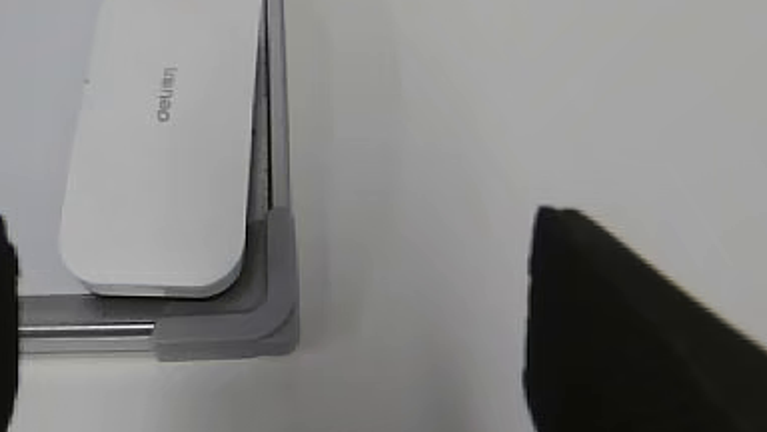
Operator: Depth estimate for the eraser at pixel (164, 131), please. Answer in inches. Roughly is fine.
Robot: 13
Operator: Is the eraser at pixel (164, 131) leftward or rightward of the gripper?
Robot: left
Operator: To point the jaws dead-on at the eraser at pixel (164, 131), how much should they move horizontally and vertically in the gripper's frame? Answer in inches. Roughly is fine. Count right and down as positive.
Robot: (-1, 3)
